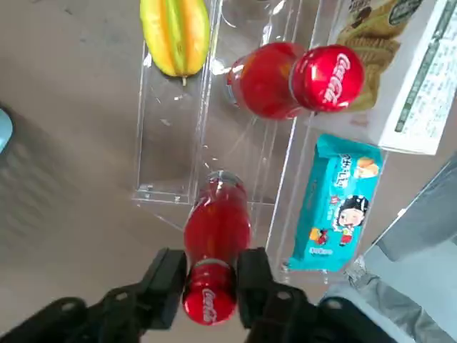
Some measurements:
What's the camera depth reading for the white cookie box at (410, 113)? Around 13.7 centimeters
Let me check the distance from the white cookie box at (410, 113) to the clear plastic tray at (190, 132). Around 27.6 centimeters
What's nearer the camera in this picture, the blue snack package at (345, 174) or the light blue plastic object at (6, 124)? The blue snack package
